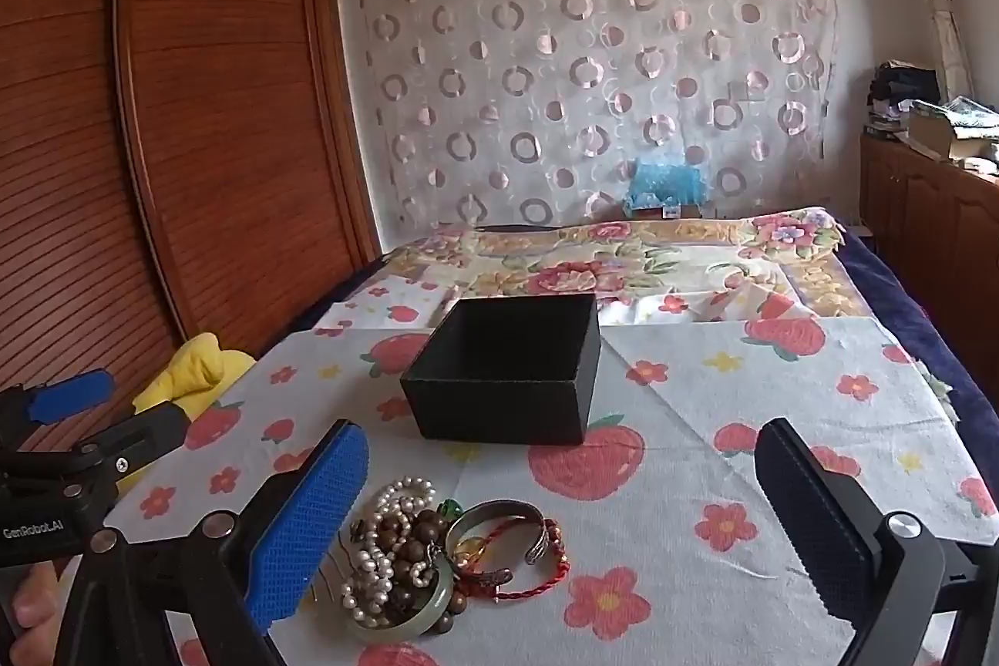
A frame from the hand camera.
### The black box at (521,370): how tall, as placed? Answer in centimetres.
around 5.6 cm

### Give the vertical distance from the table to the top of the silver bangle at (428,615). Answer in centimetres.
around 2.3 cm

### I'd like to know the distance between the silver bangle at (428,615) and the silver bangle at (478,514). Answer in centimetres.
around 8.1 cm

